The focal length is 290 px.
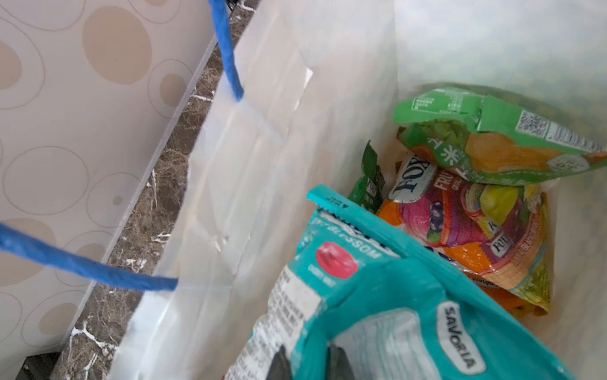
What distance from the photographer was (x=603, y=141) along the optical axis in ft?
0.58

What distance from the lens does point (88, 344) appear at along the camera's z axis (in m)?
0.46

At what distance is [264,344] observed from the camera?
3.68 inches

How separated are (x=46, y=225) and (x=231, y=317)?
1.602 ft

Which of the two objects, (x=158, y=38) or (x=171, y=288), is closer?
(x=171, y=288)

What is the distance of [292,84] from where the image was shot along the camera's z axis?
143 mm

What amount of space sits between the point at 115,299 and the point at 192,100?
337mm

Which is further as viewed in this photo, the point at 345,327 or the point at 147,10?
the point at 147,10

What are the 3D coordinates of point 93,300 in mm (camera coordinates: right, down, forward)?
(-351, 174, 481)

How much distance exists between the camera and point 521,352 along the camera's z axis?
7.8 centimetres

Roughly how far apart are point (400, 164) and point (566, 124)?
13.3cm

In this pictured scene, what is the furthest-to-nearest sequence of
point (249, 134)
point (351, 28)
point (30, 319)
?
1. point (30, 319)
2. point (351, 28)
3. point (249, 134)

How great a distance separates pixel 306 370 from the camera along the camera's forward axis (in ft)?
0.25

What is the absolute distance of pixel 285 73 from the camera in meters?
0.14

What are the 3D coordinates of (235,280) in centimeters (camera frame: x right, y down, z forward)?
(-3.4, 4.2, 14.3)

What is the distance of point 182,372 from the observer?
0.12m

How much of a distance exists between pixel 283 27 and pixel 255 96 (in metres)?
0.03
